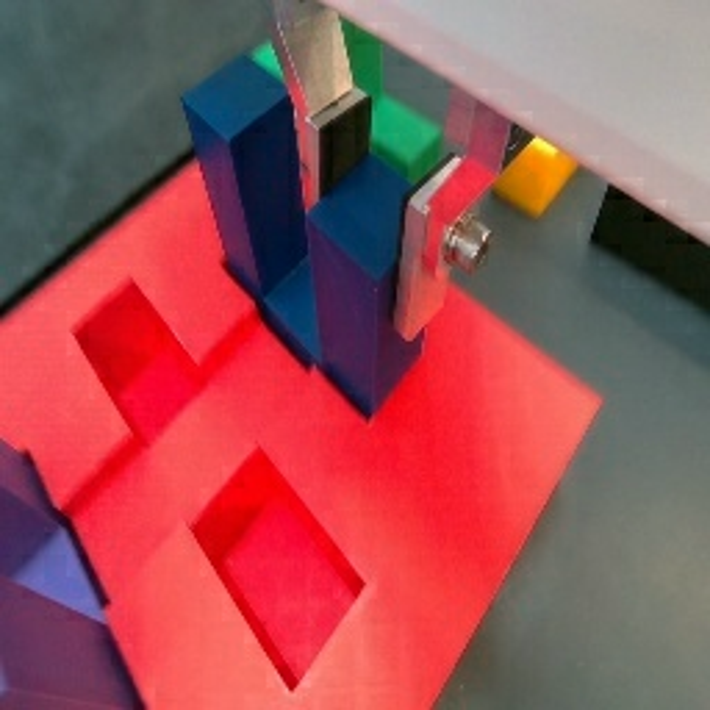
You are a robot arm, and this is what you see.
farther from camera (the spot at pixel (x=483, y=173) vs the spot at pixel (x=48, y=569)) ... The spot at pixel (x=48, y=569).
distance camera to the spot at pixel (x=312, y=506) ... 0.159 m.
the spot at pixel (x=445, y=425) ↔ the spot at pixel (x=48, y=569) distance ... 0.160 m.
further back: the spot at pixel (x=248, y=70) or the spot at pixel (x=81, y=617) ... The spot at pixel (x=248, y=70).
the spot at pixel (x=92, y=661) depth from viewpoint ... 0.132 m.
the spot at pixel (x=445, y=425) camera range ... 0.167 m.
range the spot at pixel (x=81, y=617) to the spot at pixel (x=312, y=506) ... 0.081 m.
